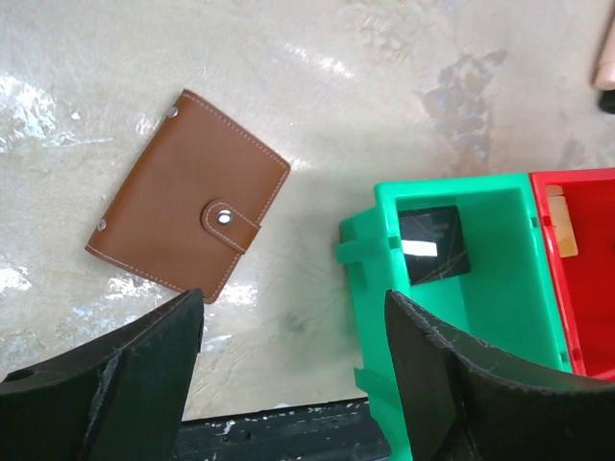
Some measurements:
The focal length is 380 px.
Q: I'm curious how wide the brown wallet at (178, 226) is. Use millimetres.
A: 80 millimetres
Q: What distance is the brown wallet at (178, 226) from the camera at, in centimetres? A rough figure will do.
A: 21 centimetres
